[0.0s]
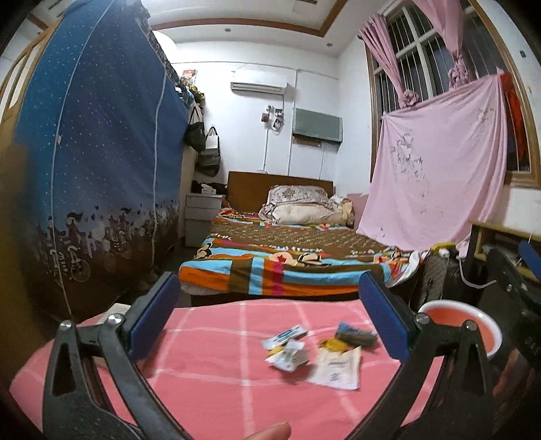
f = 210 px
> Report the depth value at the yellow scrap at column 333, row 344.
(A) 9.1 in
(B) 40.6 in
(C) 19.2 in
A
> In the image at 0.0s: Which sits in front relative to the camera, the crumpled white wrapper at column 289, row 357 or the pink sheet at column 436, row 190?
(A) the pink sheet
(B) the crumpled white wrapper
B
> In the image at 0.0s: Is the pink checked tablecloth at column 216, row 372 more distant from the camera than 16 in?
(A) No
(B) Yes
A
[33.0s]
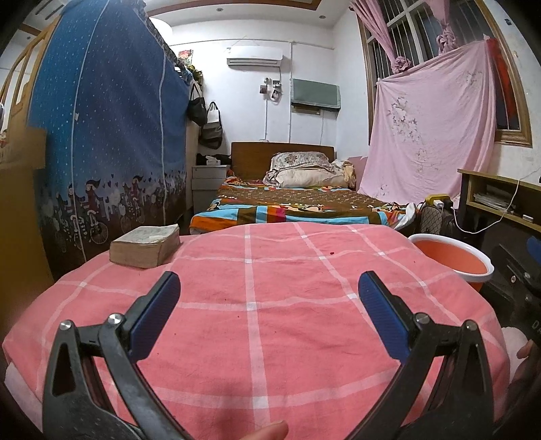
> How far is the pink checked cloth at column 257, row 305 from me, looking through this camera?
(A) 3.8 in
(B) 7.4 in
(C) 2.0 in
B
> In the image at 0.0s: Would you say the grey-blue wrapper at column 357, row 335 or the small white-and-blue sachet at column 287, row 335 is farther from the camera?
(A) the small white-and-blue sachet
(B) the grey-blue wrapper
A
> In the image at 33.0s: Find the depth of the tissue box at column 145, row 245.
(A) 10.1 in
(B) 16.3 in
A
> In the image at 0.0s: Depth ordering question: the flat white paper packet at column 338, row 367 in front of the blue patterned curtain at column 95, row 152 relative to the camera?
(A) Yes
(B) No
A
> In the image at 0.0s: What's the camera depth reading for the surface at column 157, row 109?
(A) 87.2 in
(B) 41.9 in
B
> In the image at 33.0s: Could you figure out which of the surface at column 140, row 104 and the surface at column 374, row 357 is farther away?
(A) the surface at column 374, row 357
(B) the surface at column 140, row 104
B
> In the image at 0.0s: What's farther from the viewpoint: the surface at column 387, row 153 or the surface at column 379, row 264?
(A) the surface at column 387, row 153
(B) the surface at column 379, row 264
A
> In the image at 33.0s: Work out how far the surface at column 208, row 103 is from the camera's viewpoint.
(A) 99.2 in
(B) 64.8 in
A
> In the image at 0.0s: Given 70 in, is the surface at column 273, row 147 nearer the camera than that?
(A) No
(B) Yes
A
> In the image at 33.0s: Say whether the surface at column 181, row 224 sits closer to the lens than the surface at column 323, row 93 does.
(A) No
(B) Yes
B
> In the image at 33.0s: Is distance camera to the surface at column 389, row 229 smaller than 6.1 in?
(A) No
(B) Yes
A
